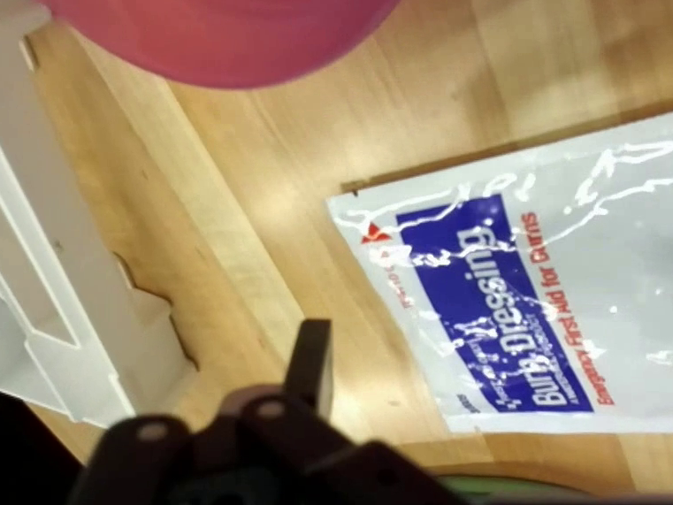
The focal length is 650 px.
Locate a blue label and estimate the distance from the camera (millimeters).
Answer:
(482, 296), 198 millimeters

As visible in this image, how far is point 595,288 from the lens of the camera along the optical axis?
180mm

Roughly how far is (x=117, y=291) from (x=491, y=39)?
171 millimetres

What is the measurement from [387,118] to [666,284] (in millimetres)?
89

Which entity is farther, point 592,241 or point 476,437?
point 476,437

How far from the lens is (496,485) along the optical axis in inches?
10.04

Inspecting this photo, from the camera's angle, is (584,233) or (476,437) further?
(476,437)

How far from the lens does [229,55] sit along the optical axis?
15.8 centimetres

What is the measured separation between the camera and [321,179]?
208mm

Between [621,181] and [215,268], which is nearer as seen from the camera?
[621,181]

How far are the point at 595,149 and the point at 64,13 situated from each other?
132 mm

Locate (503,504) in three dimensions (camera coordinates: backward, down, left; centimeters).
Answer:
(-9.0, 3.6, -2.4)

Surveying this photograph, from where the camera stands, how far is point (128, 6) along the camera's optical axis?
0.165 m

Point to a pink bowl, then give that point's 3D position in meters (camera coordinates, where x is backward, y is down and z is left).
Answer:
(223,28), at (-0.163, -0.054, 0.027)

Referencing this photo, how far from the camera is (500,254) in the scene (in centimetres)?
18.7

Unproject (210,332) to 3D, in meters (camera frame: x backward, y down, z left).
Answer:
(-0.292, 0.036, 0.056)

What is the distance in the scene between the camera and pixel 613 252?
0.172 m

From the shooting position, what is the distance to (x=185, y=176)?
0.780ft

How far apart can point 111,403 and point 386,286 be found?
16.0 cm
